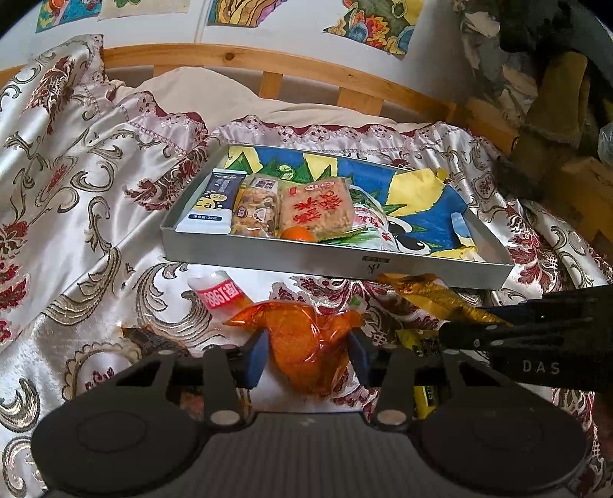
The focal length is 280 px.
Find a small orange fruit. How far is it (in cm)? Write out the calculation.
Position in the image: (301, 234)
Endpoints: (283, 231), (313, 235)
Apparent size = √((313 − 283)² + (235 − 231)²) = 30 px
Physical size ≈ 2.6 cm
Depth = focal length × physical size ÷ apparent size = 280 × 2.6 ÷ 30 = 24.3 cm
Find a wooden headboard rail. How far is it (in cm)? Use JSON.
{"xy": [363, 92], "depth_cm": 59.7}
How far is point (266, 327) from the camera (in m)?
0.152
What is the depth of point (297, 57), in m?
0.521
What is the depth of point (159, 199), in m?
0.280
